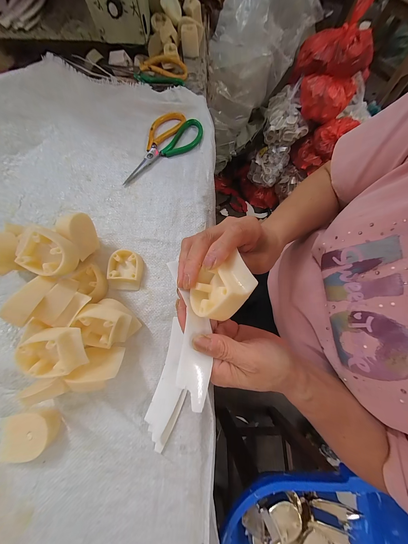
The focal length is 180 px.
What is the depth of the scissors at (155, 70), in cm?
40.5
